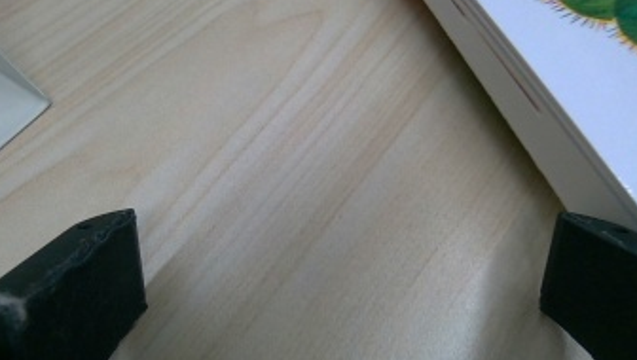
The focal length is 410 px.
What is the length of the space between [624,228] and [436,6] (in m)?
0.079

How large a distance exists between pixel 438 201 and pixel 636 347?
51 millimetres

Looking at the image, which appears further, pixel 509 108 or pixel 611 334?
pixel 509 108

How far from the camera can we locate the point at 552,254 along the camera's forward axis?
0.082 meters

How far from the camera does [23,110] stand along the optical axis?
11.7 centimetres

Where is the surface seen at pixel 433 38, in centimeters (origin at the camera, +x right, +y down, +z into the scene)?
(3.8, -4.6, 13.8)

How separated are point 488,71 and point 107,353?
0.352 feet

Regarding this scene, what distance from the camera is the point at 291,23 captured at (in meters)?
0.139

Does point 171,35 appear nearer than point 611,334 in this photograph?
No

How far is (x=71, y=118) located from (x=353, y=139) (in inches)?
3.24

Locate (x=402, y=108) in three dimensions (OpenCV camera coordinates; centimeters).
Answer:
(2.5, -2.1, 12.3)

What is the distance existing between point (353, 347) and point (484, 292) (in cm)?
3.4

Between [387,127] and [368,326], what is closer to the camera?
[368,326]

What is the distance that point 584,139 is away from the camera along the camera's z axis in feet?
0.286

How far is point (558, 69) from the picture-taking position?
0.096 metres

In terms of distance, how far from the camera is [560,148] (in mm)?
93

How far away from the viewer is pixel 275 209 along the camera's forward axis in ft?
0.347

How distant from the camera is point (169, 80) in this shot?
125mm

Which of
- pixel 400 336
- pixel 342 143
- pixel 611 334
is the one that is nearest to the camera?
pixel 611 334

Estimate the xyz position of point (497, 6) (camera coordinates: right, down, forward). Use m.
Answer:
(0.045, -0.044, 0.107)

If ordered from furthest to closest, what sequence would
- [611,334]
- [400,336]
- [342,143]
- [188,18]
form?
1. [188,18]
2. [342,143]
3. [400,336]
4. [611,334]

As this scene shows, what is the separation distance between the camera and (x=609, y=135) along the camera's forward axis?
8.7 cm

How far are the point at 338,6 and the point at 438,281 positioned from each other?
0.098m
